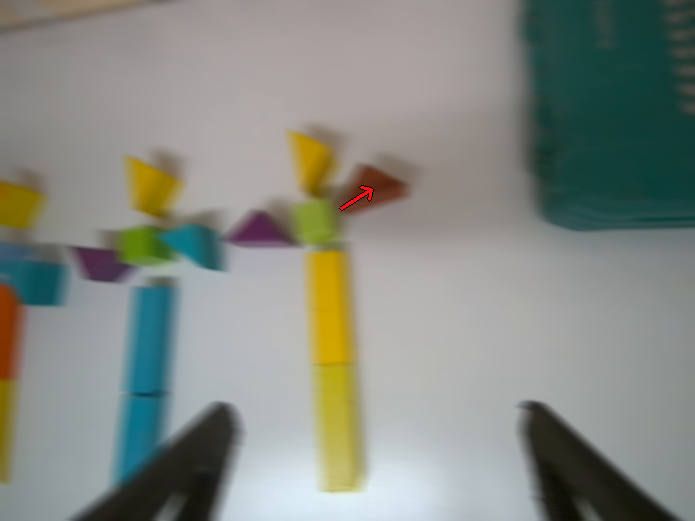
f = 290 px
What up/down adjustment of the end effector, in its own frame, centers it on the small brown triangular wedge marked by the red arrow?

In the eye-in-hand camera, the up/down gap between the gripper's aim and the small brown triangular wedge marked by the red arrow is 2.2 cm up.

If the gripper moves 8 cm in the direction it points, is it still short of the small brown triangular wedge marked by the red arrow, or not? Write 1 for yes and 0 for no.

1

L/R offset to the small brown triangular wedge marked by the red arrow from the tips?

Relative to the jaws, the side-to-side position of the small brown triangular wedge marked by the red arrow is 0.4 cm to the left.

